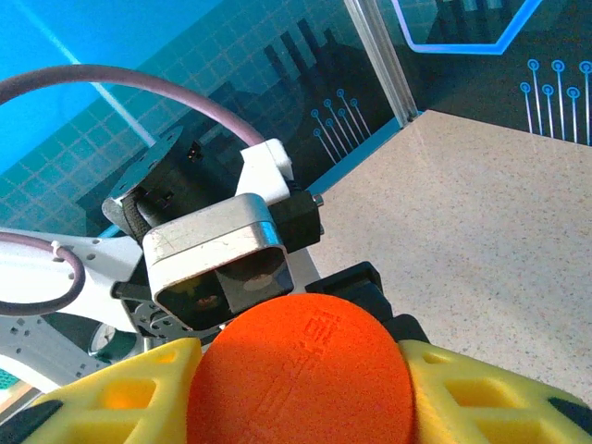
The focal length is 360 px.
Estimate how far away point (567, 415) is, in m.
0.058
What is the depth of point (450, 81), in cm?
69.1
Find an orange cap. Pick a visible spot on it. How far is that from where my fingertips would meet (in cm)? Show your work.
Where the fingertips would meet: pixel (302, 360), depth: about 9.3 cm
Orange cap: pixel (305, 369), depth: about 7.5 cm
Ahead = object depth - fingertip depth = 7.5 - 9.3 = -1.8 cm
Right of the fingertips: about 0.0 cm
Down from the fingertips: about -0.5 cm
Straight-line distance = sqrt(ahead^2 + right^2 + down^2) = sqrt((-1.8)^2 + 0.0^2 + (-0.5)^2) = 1.9 cm
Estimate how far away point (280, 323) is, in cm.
8.3
